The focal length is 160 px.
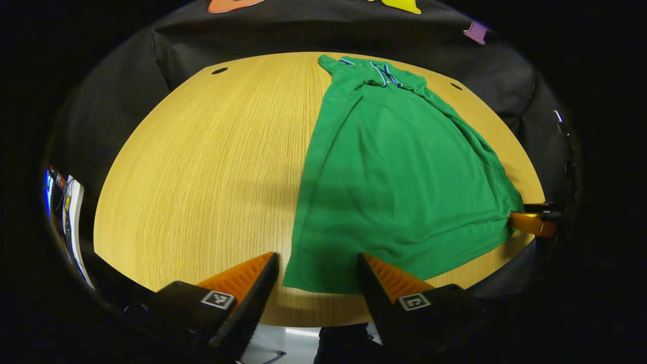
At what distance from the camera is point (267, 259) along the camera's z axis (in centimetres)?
11.5

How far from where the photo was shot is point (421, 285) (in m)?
0.074

